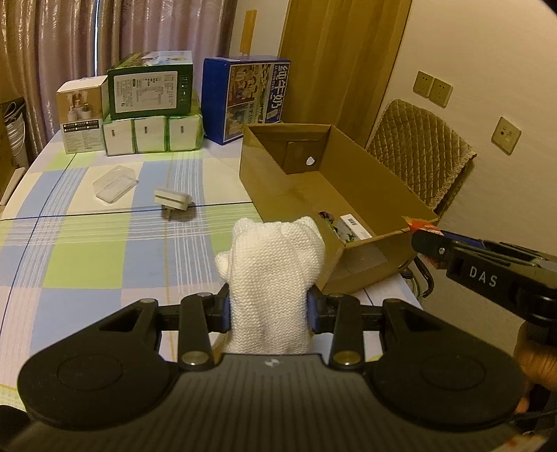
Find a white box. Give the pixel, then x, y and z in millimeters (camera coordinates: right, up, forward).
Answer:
[81,114], at (-473, 266, 481)

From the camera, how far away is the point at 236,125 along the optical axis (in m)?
0.673

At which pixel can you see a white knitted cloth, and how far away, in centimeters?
(274,275), 12.5 centimeters

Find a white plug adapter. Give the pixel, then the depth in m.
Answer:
(172, 201), 0.416 m

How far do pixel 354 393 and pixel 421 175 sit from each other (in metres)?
0.906

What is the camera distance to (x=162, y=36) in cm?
110.0

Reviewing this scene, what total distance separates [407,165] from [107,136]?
944 millimetres

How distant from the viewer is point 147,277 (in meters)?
0.347

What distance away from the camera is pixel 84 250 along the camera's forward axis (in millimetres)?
352

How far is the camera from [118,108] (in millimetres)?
490

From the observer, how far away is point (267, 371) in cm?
5.6

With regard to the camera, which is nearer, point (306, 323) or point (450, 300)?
point (306, 323)

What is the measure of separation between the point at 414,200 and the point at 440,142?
0.485 metres

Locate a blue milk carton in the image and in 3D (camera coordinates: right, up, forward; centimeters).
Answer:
(249, 96), at (-6.2, 33.8, 64.6)

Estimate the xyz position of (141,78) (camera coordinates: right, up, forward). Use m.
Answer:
(-0.289, 0.318, 0.462)

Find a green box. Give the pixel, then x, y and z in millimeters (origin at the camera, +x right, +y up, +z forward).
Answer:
(151, 86), at (-271, 303, 485)

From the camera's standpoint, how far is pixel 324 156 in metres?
0.613

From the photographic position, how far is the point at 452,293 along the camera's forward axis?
0.758 m

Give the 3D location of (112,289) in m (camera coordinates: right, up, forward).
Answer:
(-0.230, -0.098, 0.316)

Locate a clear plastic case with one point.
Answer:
(115, 183)

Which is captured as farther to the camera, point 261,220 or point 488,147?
point 488,147

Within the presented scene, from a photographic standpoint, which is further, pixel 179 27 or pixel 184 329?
pixel 179 27
